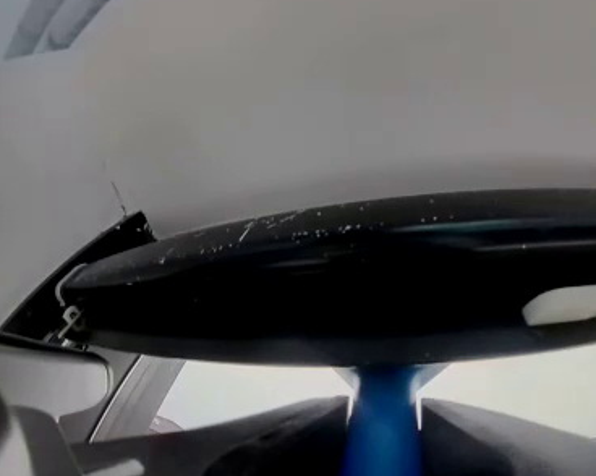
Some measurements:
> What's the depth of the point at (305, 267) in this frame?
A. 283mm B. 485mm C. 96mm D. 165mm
C
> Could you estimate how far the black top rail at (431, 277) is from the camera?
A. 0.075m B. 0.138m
A
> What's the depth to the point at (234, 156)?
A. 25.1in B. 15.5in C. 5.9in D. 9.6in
D
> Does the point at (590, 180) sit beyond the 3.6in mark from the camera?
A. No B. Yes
B
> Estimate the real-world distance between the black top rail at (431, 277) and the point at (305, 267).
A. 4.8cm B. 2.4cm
A
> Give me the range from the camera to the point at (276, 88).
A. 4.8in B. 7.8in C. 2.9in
B
